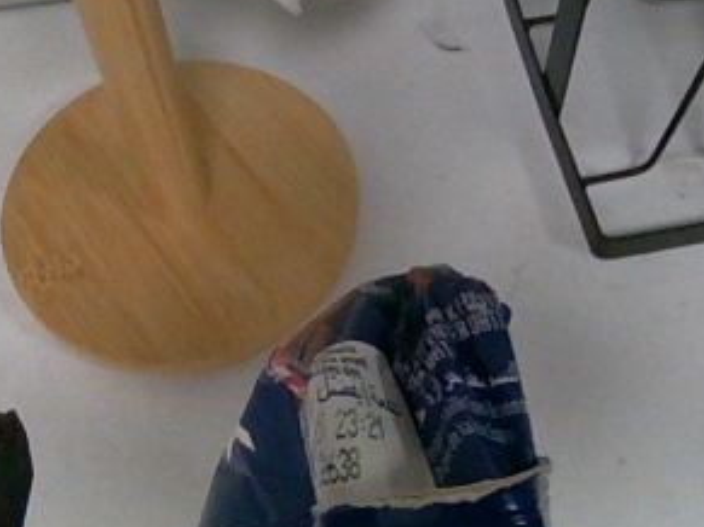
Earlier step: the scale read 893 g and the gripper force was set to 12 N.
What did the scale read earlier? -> The scale read 893 g.
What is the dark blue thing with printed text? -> A crumpled plastic package
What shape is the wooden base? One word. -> Round
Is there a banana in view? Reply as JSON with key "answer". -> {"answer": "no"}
If I'm looking through this camera, how far away is the spot @ (175, 216)? No need to be exact. Don't use digits. -> thirty-two centimetres
